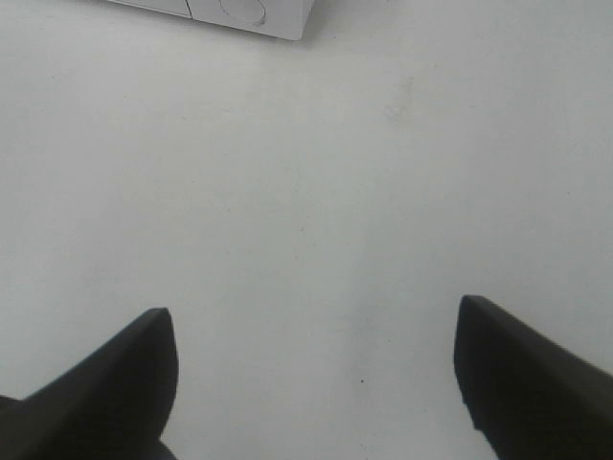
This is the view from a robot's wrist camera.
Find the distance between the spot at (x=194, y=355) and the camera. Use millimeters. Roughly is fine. 340 millimetres
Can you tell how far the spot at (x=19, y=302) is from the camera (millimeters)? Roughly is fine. 345 millimetres
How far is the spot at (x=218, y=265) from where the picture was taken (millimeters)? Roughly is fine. 355 millimetres
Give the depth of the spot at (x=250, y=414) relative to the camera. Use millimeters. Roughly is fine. 330 millimetres
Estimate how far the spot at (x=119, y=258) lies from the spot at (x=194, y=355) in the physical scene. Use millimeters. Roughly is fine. 90 millimetres
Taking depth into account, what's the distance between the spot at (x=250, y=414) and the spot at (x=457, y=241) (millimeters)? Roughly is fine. 197 millimetres
